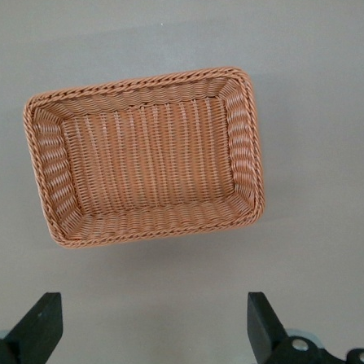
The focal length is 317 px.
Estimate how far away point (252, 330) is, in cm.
14.2
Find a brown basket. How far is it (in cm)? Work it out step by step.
Pixel: (33, 145)
Edges: (34, 173), (259, 143)
Size in pixels = √((259 − 34)² + (173 − 143)²) = 227 px
Actual size ≈ 34.1 cm
Distance = focal length × actual size ÷ size in pixels = 317 × 34.1 ÷ 227 = 47.6 cm
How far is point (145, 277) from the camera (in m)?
0.573
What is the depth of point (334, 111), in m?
0.522
